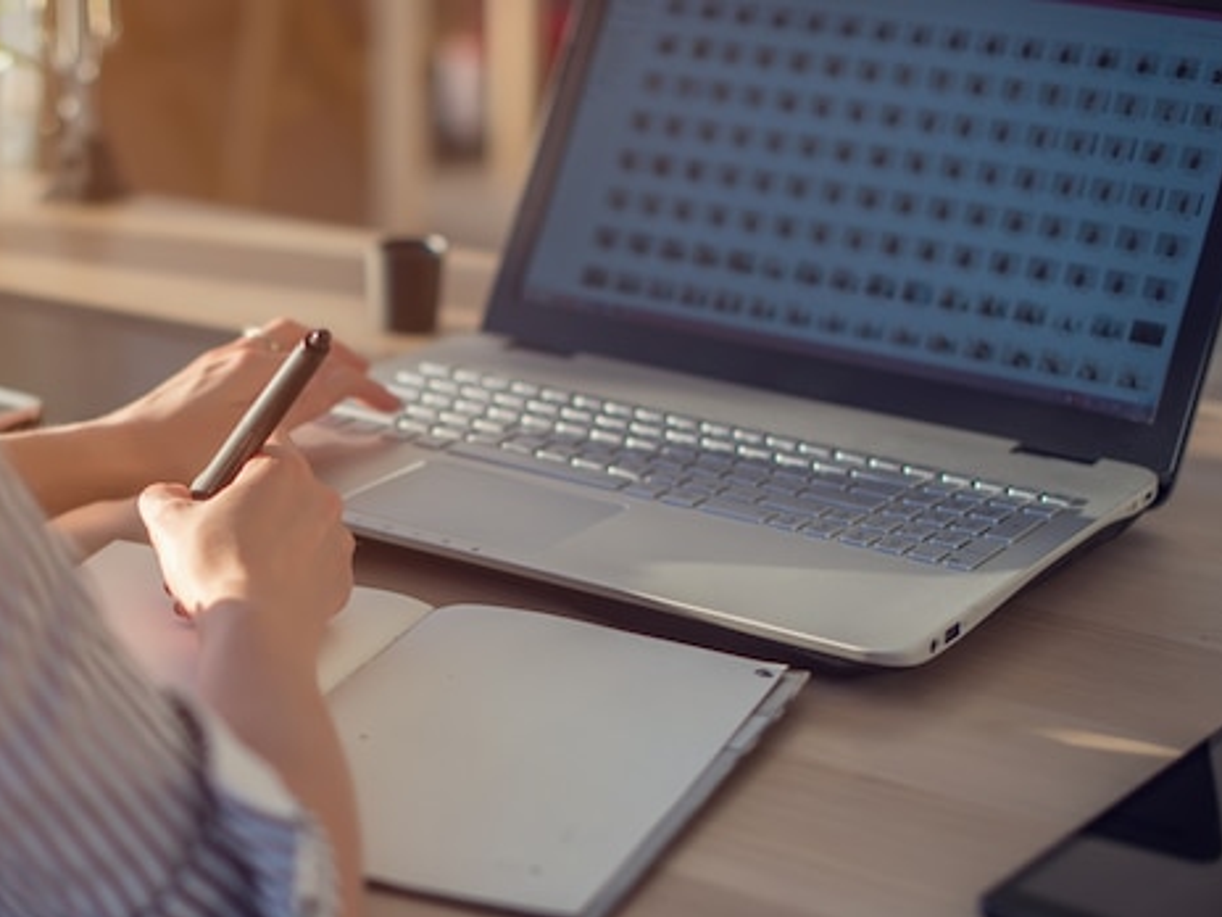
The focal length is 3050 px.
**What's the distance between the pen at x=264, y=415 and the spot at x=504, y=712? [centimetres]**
16.4 cm

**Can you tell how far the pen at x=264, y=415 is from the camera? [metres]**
I'd say 1.170 m.

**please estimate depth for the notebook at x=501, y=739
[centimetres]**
That's 107.1 cm.

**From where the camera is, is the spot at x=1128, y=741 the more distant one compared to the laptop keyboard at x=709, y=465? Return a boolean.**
false

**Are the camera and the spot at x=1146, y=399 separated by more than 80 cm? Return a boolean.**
true

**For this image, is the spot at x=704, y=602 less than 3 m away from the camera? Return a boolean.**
true

